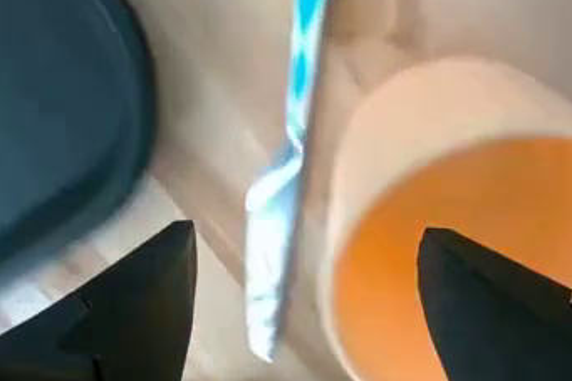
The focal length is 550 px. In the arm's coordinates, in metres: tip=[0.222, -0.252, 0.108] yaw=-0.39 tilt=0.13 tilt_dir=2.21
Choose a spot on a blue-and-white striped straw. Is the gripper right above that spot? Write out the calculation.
Blue-and-white striped straw: pixel (294, 96)
Going straight down, the gripper lands at: (315, 127)
Gap right in the image ≈ -0.007 m
Gap up in the image ≈ 0.012 m
Image right, in the arm's axes = (cos(yaw), sin(yaw)) = (cos(-0.39), sin(-0.39)) = (0.925, -0.380)
Image up, in the arm's axes = (-sin(yaw), cos(yaw)) = (0.380, 0.925)
Move = gap right · image right + gap up · image up = -0.007 · (0.925, -0.380) + 0.012 · (0.380, 0.925) = (-0.002, 0.014) m
Target = tip + move = (0.222, -0.252) + (-0.002, 0.014) = (0.220, -0.238) m
Length of the move = √((-0.002)² + 0.014²) = 0.014 m
Lined up (within 0.02 m)? 0.014 < 0.02, so yes
